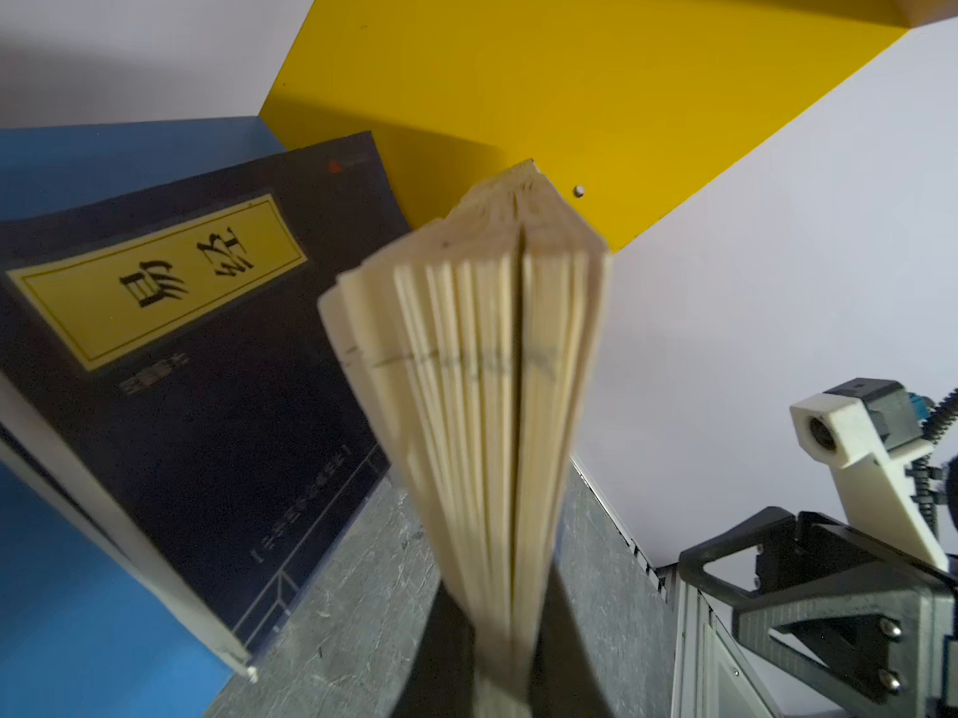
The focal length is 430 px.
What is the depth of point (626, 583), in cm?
54.0
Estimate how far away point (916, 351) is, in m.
0.458
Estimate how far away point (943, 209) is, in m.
0.413
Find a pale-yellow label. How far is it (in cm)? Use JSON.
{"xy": [114, 296], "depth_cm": 12.0}
